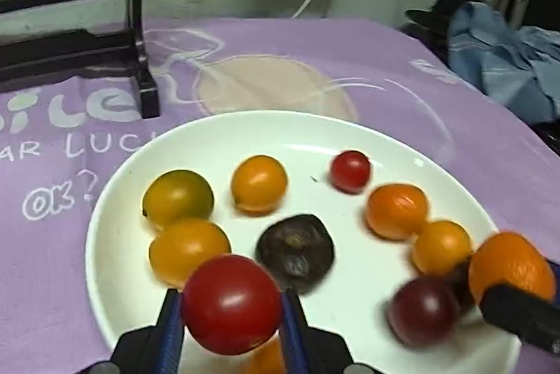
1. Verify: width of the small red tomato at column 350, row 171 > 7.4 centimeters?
no
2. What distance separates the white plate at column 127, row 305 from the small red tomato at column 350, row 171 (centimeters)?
17 centimeters
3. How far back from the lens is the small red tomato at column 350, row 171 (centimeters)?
27 centimeters
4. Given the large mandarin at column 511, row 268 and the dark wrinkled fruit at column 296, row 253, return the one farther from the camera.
the dark wrinkled fruit
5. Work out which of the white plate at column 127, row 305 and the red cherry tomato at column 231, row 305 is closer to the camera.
the red cherry tomato
